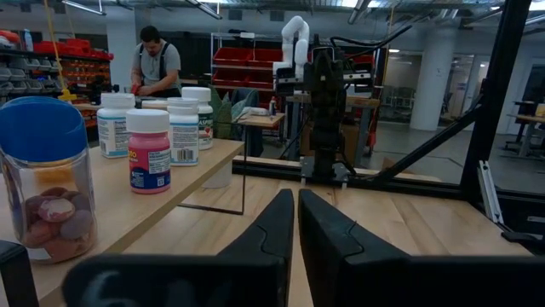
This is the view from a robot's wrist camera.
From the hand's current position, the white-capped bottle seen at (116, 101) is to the left.
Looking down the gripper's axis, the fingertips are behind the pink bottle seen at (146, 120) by 14.9 cm.
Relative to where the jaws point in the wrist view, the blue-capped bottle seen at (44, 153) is 0.7 cm up.
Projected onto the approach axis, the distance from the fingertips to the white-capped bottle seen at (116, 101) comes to 26.2 cm.
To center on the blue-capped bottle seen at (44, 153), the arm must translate left.
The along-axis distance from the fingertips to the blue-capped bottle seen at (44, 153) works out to 4.2 cm.
